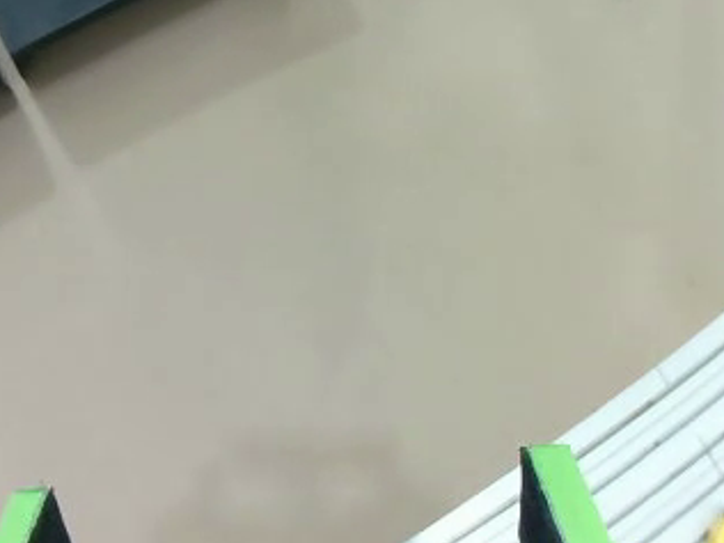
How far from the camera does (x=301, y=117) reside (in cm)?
53.0

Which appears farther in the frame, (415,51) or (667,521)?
(667,521)

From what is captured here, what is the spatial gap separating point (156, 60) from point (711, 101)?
38.8 centimetres

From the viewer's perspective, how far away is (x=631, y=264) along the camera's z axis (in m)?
0.523

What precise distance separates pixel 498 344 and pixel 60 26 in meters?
0.331

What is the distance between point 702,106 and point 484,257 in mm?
200

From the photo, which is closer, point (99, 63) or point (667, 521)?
point (99, 63)

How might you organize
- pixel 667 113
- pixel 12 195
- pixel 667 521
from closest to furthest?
1. pixel 12 195
2. pixel 667 113
3. pixel 667 521

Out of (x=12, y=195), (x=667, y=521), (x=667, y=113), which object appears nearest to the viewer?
(x=12, y=195)

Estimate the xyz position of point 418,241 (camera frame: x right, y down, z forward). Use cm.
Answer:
(3.5, -1.8, 51.8)

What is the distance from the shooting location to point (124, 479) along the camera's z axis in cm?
47.5

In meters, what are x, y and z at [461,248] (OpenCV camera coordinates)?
(0.063, -0.014, 0.518)

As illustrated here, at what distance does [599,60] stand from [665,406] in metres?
0.285

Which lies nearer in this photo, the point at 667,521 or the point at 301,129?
the point at 301,129

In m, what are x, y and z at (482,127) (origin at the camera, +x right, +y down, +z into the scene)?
(0.080, -0.094, 0.536)

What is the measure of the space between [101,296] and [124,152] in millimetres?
96

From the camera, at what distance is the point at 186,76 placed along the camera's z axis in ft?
1.742

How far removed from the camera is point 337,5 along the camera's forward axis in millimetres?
549

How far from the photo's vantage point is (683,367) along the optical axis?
2.150 feet

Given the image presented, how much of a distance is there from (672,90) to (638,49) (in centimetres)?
3.8

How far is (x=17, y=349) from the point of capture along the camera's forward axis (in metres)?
0.487

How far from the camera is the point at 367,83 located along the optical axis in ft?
1.764

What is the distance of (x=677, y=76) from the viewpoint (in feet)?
1.821
